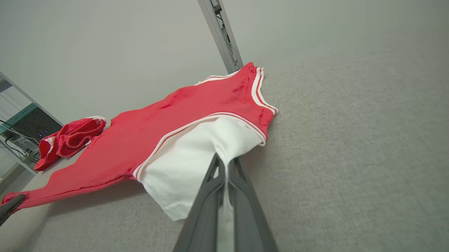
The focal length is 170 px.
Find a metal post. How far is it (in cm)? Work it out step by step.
Pixel: (221, 34)
Opposite edges: (213, 36), (231, 29)
Span in pixels = sqrt((231 - 213)^2 + (36 - 29)^2) = 19 px
Real span ≈ 6.8 cm
Distance = focal length * real span / span in pixels = 170 * 6.8 / 19 = 60.8 cm
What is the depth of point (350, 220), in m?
0.122
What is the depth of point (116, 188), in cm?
24.7
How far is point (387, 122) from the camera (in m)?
0.163
